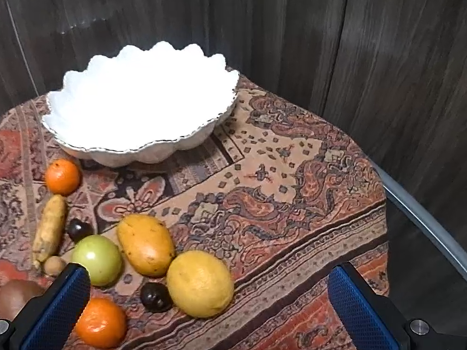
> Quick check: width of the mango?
4.9 centimeters.
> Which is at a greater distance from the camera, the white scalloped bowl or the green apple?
The white scalloped bowl.
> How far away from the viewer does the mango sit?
26.1 centimeters.
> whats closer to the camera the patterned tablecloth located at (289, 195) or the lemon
The lemon.
